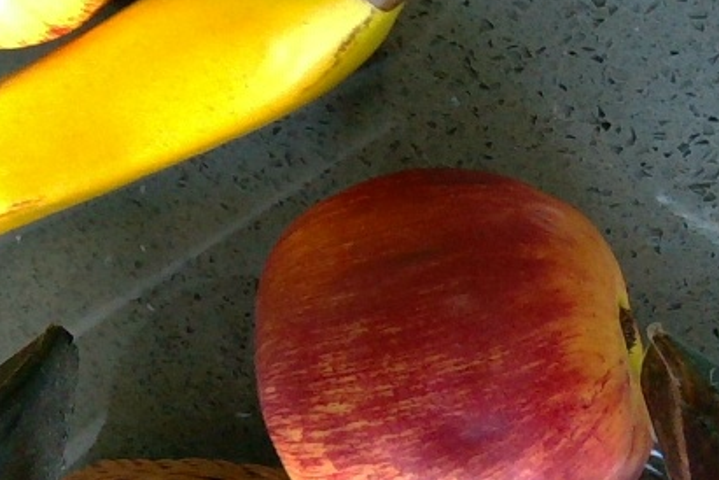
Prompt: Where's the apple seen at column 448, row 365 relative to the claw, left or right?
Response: right

